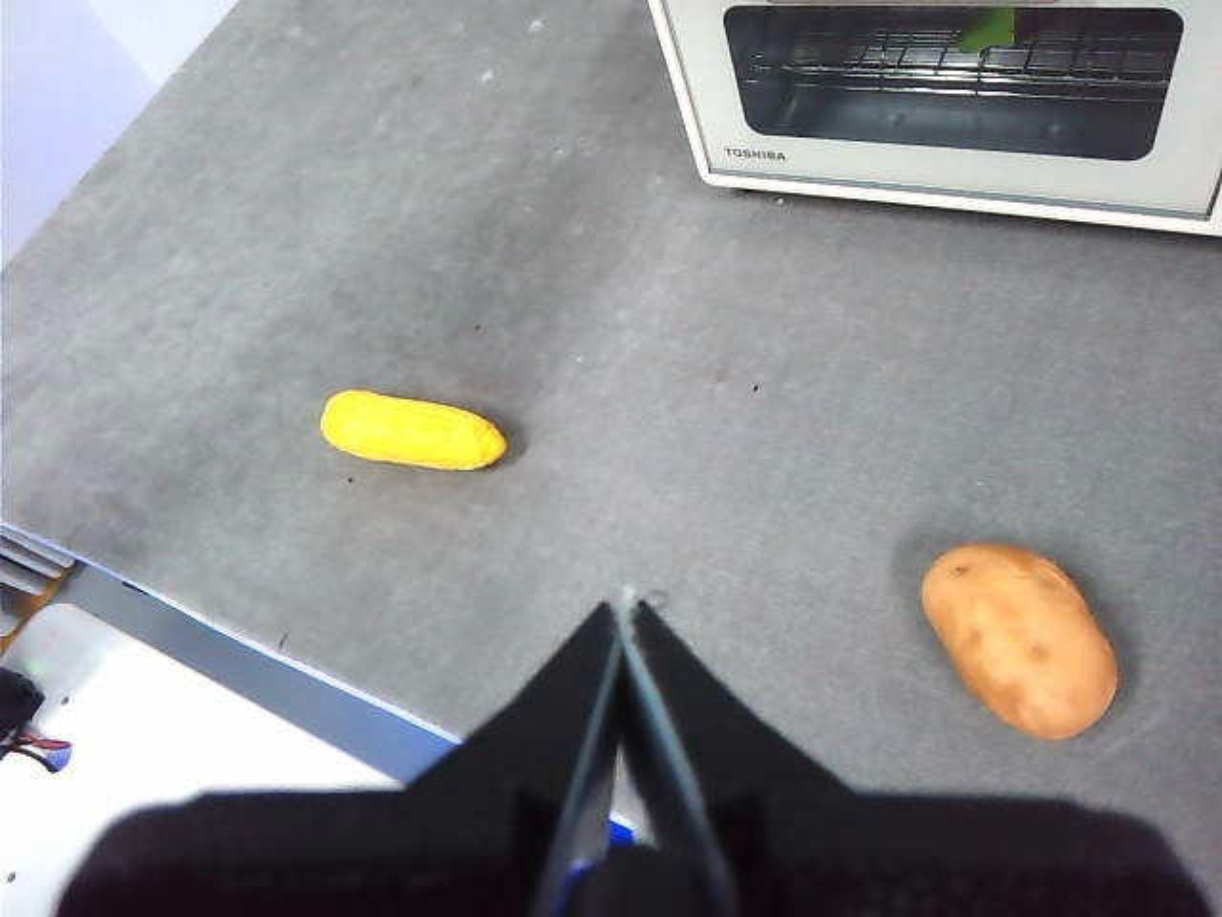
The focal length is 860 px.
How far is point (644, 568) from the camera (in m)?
0.489
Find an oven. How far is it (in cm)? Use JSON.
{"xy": [955, 96], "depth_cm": 51.3}
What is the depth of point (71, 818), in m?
0.507
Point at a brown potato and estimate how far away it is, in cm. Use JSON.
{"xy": [1020, 637], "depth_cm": 35.9}
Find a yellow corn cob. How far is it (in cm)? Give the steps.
Location: (413, 430)
Opposite edges: (321, 417), (509, 449)
Apparent span = √((509 − 321)² + (449 − 417)²) = 191 px
True span ≈ 13.0 cm
Depth = focal length × true span / apparent span = 860 × 13.0 / 191 = 58.5 cm
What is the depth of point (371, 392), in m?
0.620
